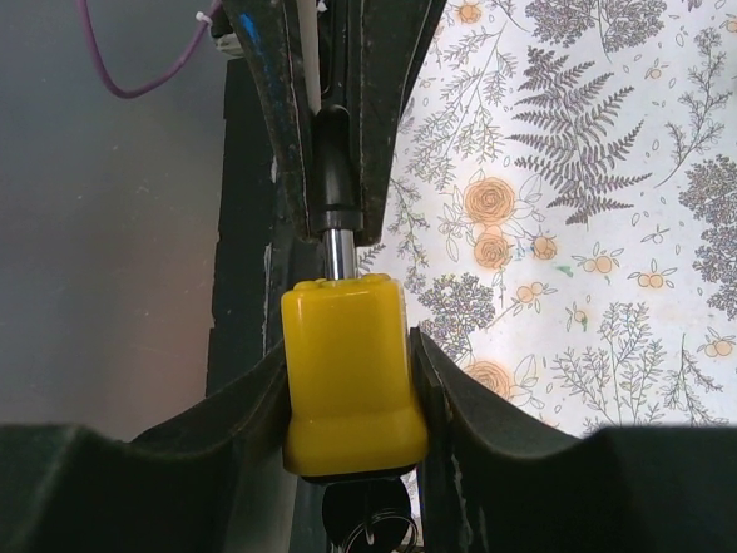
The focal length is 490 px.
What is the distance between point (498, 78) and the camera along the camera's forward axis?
41.3 cm

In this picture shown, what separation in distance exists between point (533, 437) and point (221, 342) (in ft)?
1.305

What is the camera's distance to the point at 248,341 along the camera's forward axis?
430mm

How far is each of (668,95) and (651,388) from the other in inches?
8.69

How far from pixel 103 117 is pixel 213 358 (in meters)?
0.300

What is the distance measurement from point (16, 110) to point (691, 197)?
692 millimetres

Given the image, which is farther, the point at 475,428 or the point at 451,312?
the point at 451,312

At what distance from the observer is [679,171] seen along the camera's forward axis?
364mm

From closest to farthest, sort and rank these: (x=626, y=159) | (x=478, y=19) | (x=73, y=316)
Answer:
(x=626, y=159), (x=478, y=19), (x=73, y=316)

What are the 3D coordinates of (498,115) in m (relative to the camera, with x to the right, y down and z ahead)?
(0.107, -0.133, 0.408)

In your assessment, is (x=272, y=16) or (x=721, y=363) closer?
(x=272, y=16)

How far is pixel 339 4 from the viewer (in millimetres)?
457

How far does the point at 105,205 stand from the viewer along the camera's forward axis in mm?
504

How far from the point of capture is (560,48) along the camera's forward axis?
0.404 meters

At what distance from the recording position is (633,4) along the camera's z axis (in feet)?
1.295

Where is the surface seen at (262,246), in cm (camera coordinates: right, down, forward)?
(-9.6, -2.7, 44.3)

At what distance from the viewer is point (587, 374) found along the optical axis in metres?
0.356

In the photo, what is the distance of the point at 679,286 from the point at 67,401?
0.544m

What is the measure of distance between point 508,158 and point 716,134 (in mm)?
148

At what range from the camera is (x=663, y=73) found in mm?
379

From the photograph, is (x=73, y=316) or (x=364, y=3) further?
(x=73, y=316)

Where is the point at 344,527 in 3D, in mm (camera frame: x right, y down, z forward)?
(-5, 55, 107)

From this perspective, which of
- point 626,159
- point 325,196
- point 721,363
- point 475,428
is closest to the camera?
point 475,428
